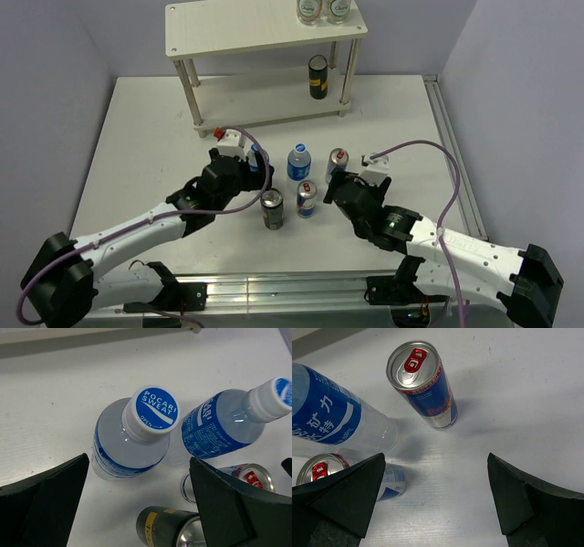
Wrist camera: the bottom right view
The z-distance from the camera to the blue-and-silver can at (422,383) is 15.9cm.
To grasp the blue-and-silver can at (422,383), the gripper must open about 4.9cm.
